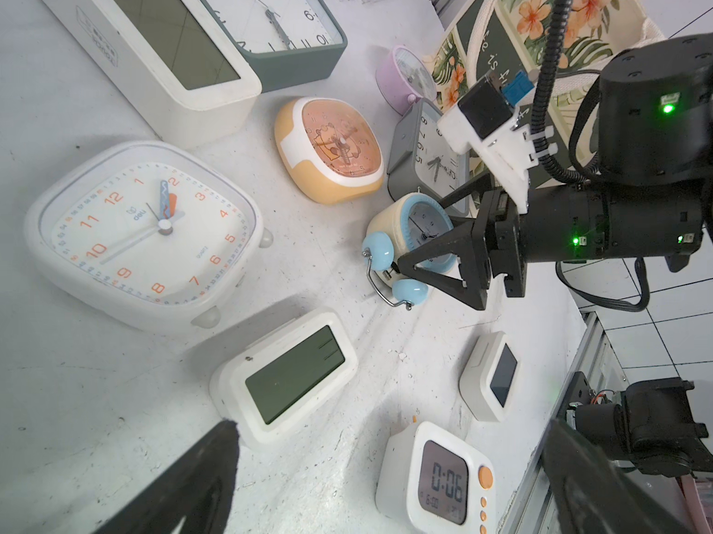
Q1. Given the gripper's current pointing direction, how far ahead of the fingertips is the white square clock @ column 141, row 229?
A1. 9.6 centimetres ahead.

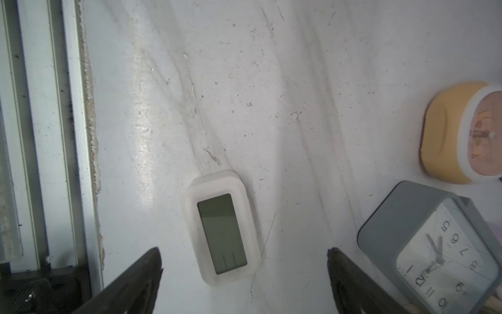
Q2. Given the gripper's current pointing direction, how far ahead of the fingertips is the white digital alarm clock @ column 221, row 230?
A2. 4.1 centimetres ahead.

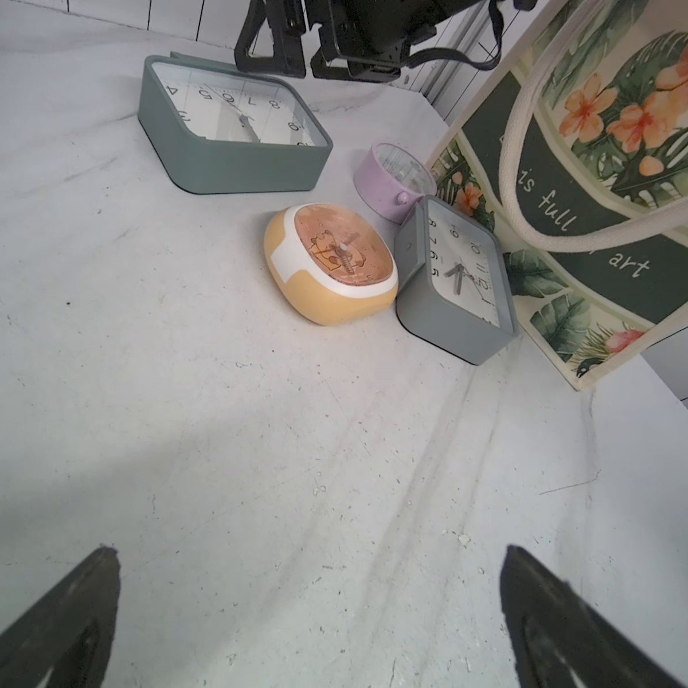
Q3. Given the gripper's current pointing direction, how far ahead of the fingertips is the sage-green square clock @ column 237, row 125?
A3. 29.6 centimetres ahead.

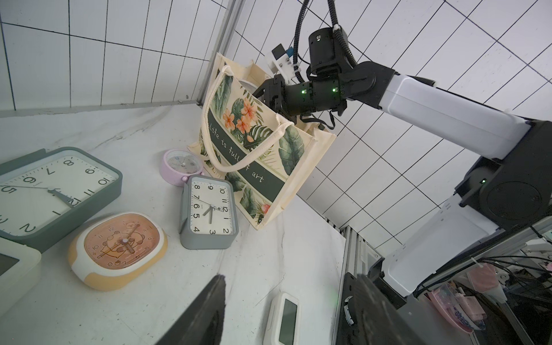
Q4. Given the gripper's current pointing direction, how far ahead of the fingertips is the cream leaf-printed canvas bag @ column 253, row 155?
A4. 28.8 centimetres ahead.

